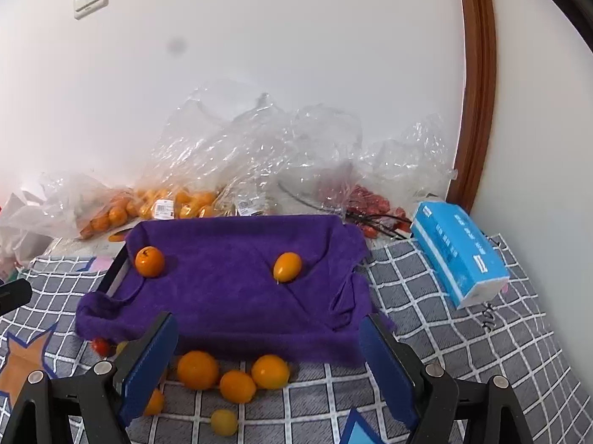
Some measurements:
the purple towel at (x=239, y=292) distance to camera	12.4 in
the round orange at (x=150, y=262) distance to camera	12.8 in
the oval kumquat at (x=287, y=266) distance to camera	12.3 in
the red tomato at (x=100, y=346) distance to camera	9.4 in
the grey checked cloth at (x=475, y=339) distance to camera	8.4 in
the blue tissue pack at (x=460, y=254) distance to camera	9.9 in
